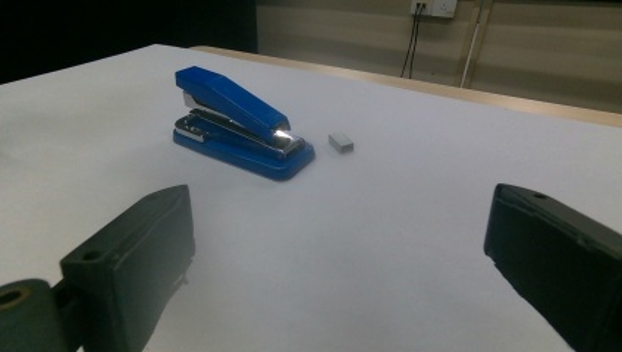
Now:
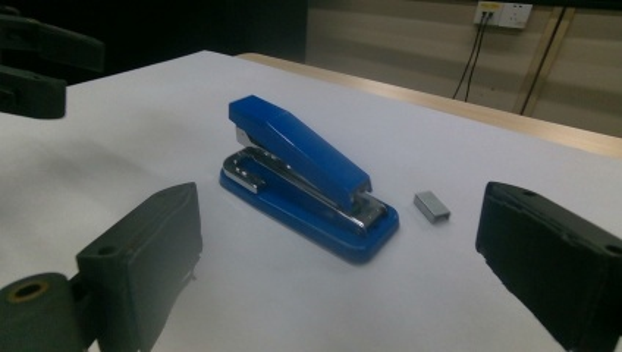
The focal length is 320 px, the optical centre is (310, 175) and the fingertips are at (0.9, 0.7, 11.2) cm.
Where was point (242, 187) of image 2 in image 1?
[191, 139]
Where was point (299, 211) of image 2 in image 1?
[237, 150]
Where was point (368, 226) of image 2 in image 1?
[288, 153]
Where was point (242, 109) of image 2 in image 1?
[186, 75]
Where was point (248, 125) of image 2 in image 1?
[192, 88]
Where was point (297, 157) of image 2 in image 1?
[230, 107]
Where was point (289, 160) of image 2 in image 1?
[226, 111]
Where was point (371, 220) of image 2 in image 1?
[290, 149]
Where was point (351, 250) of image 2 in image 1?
[275, 170]
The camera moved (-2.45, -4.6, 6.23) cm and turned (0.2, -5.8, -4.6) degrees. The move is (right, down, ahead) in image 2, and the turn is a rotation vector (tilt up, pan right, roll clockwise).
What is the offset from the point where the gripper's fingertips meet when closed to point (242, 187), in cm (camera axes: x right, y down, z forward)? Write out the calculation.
In image 1: (191, 139)
Lens distortion: small
Corrected for the turn = (191, 139) rotated by (-0.2, 5.8, 4.6) degrees = (230, 133)
Parallax in y = 133 - 187 = -54 px
Pixels from centre = 133 - 175 = -42 px
Depth = (focal length × move down - pixels from centre × move ahead) / parallax = (320 × (-4.6) - (-42) × 6.23) / (-54) = (-1472 - (-261.66)) / (-54) = -1210.34 / (-54) = 22.4 cm
Right of the camera = (x - centre x) × depth / focal length = (242 - 310) × 22.4 / 320 = -4.8 cm
Down from the camera = (y - centre y) × depth / focal length = (187 - 175) × 22.4 / 320 = 0.8 cm
From the fingertips = (right, down, depth) - fingertips = (-4.8, 0.8, 22.4) - (0.9, 0.7, 11.2) = (-5.7, 0.1, 11.2) cm
Between the fingers? no
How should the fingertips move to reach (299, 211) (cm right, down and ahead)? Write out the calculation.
In image 1: (237, 150)
Lens distortion: small
Corrected for the turn = (237, 150) rotated by (-0.2, 5.8, 4.6) degrees = (273, 147)
Parallax in y = 147 - 211 = -64 px
Pixels from centre = 147 - 175 = -28 px
Depth = (focal length × move down - pixels from centre × move ahead) / parallax = (320 × (-4.6) - (-28) × 6.23) / (-64) = (-1472 - (-174.44)) / (-64) = -1297.56 / (-64) = 20.3 cm
Right of the camera = (x - centre x) × depth / focal length = (299 - 310) × 20.3 / 320 = -0.7 cm
Down from the camera = (y - centre y) × depth / focal length = (211 - 175) × 20.3 / 320 = 2.3 cm
From the fingertips = (right, down, depth) - fingertips = (-0.7, 2.3, 20.3) - (0.9, 0.7, 11.2) = (-1.6, 1.6, 9.1) cm
Between the fingers? no
